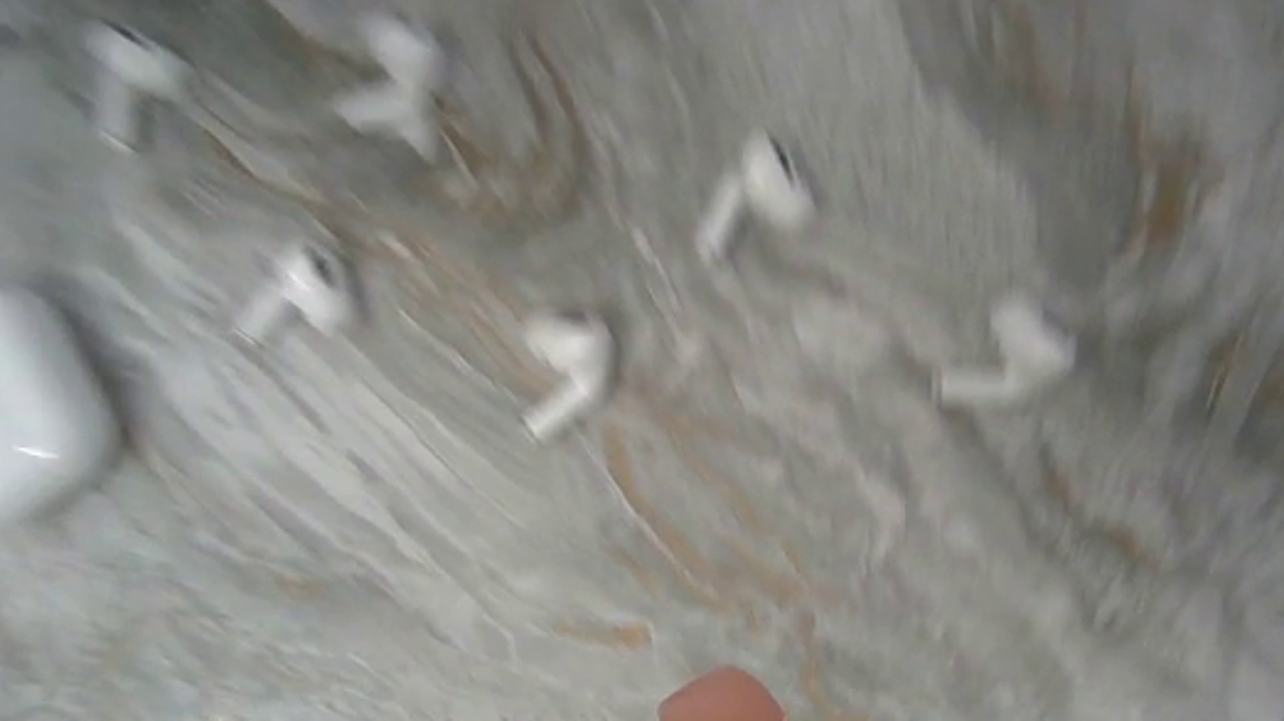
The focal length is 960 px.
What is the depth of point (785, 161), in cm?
23.5
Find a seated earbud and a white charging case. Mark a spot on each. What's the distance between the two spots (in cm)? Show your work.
Seated earbud: at (763, 188), depth ≈ 23.6 cm
White charging case: at (43, 434), depth ≈ 23.6 cm
Offset across the image ≈ 18.9 cm
Depth offset = 23.6 - 23.6 = 0.0 cm
Total distance = sqrt(offset across the image^2 + depth offset^2) = sqrt(18.9^2 + 0.0^2) = 18.9 cm
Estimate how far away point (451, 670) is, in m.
0.23
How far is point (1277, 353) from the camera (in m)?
0.22
